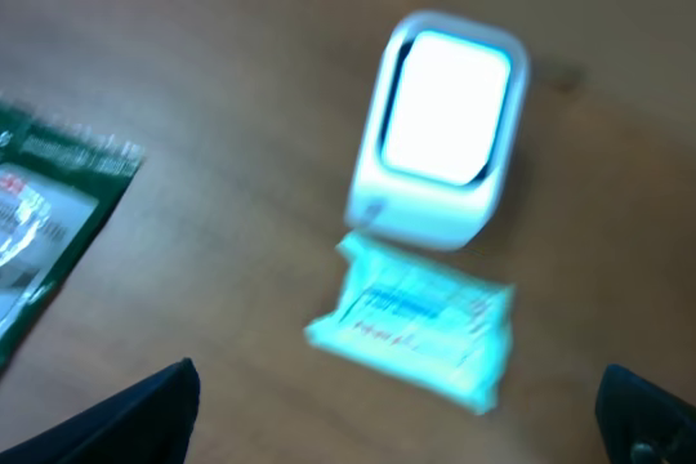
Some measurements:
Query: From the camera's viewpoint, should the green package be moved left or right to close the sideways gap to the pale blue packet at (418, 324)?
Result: right
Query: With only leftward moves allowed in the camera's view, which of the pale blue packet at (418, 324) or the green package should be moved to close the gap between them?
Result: the pale blue packet
